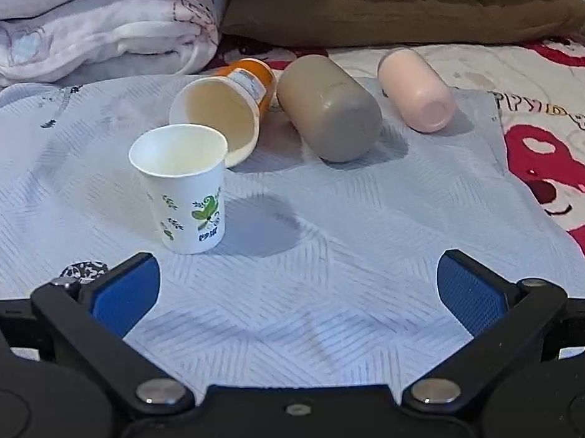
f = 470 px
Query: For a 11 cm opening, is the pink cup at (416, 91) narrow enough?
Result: yes
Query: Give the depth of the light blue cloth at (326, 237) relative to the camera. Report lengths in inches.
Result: 14.0
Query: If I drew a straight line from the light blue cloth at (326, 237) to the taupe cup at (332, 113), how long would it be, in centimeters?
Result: 11.3
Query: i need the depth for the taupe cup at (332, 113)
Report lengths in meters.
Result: 0.406
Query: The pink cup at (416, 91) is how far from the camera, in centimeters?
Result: 46.4
